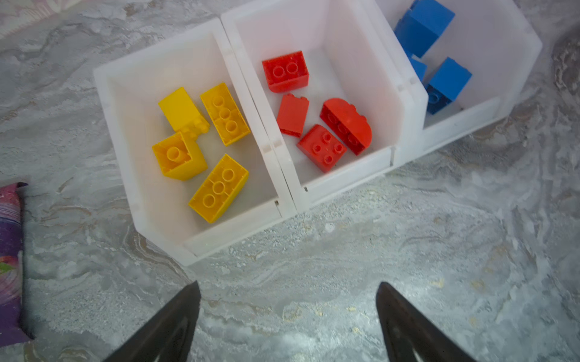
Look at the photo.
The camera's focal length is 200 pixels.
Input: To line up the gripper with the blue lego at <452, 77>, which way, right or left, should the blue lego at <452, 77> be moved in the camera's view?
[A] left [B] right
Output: A
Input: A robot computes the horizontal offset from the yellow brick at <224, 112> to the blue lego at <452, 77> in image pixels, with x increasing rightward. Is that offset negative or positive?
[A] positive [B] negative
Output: A
